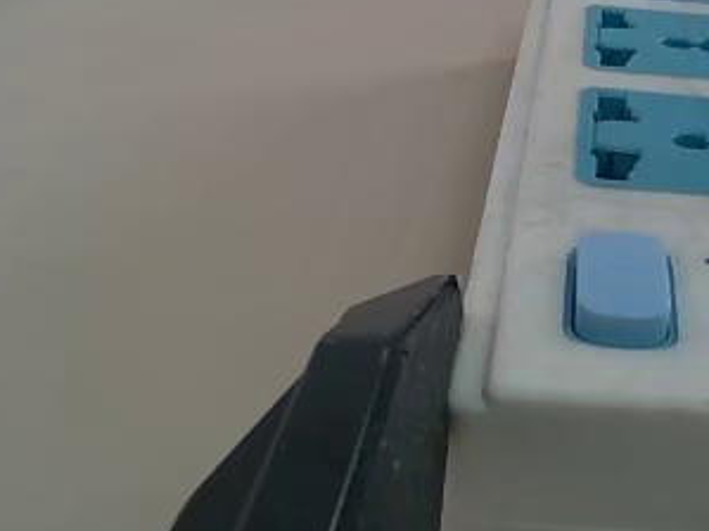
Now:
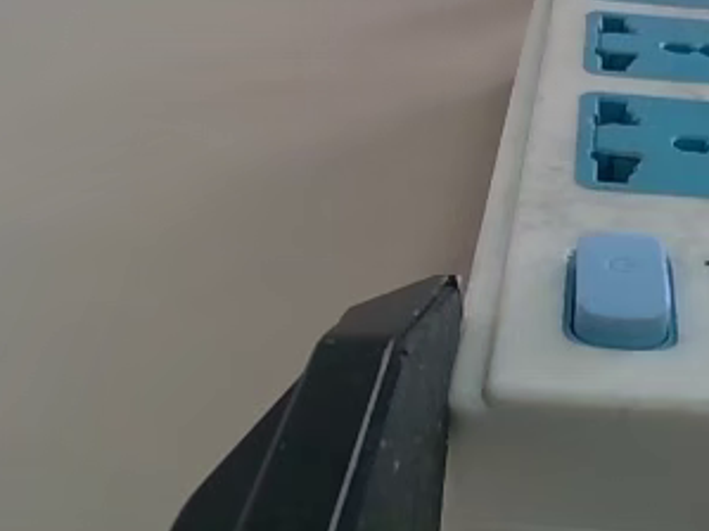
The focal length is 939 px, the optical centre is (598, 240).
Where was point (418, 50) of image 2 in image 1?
out of view
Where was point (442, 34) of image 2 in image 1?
out of view
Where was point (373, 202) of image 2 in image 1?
hidden
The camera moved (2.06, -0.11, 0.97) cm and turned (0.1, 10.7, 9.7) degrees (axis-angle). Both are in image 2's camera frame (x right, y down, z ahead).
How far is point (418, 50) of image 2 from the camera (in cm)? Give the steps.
Match in image 1: out of view, so can't triangulate
Estimated depth: about 24.8 cm
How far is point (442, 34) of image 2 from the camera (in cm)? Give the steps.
Match in image 1: out of view, so can't triangulate
Estimated depth: about 25.8 cm
